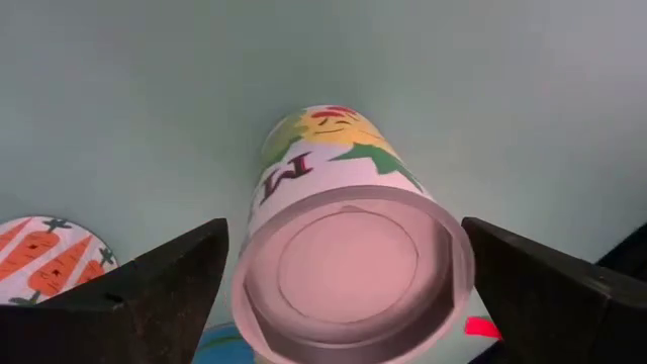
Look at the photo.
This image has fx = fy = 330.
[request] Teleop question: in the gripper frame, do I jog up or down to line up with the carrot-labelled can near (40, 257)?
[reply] down
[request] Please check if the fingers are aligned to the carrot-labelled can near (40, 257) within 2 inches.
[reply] no
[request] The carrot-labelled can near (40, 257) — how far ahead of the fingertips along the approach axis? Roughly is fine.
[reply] about 2 centimeters
